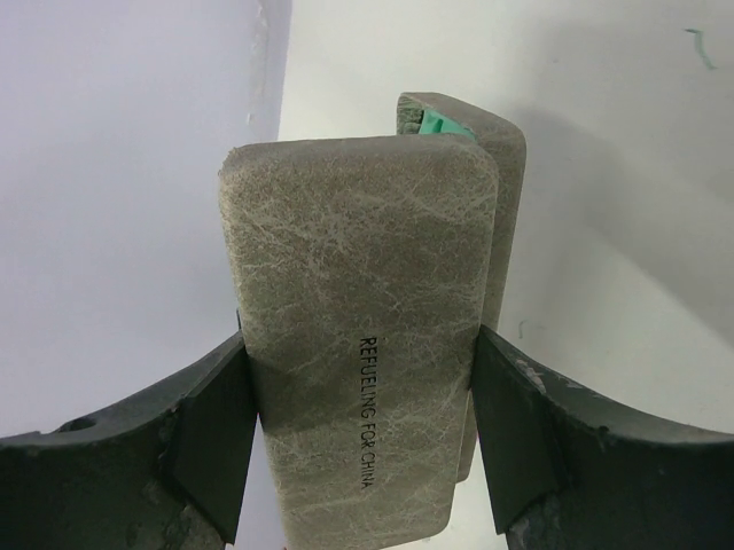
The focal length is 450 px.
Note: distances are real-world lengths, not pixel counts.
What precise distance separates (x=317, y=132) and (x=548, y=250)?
0.280 m

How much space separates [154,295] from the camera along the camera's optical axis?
625 millimetres

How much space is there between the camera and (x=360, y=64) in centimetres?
33.1

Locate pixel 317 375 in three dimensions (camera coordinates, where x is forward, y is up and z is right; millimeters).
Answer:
(121, -27, -15)

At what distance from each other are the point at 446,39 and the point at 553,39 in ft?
0.243

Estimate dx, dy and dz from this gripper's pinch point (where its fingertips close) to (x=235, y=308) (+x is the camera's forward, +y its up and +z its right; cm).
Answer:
(56.4, -3.6, -21.8)

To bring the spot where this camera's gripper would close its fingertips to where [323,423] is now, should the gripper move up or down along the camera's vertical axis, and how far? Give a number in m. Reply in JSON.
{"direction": "down", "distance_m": 0.024}

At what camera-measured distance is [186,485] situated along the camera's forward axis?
0.078 m

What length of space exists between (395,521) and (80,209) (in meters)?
0.509

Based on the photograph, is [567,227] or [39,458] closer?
[39,458]

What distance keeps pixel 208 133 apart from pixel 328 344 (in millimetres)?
469

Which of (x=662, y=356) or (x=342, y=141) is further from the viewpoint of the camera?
(x=662, y=356)

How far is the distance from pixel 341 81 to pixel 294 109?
11.6cm

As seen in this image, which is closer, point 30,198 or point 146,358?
point 30,198

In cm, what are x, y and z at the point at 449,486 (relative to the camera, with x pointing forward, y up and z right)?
(15.6, -7.4, 2.6)

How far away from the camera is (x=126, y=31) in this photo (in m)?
0.413

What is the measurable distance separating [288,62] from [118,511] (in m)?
0.473

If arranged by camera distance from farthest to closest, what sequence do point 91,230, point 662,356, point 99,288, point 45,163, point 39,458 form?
point 99,288 → point 91,230 → point 45,163 → point 662,356 → point 39,458

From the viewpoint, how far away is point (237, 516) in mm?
108

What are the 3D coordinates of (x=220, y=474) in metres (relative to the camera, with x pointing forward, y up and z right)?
(0.096, -0.043, -0.033)

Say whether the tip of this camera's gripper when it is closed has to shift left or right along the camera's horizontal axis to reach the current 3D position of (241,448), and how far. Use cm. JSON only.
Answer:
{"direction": "left", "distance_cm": 3.1}

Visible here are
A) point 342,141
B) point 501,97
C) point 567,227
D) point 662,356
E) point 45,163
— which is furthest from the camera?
point 45,163

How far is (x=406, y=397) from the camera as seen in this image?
13.1 cm

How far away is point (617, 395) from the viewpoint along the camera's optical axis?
0.185 meters

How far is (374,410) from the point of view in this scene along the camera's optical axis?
13.1 centimetres

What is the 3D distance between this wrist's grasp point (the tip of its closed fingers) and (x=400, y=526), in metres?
0.075

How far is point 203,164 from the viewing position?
533mm
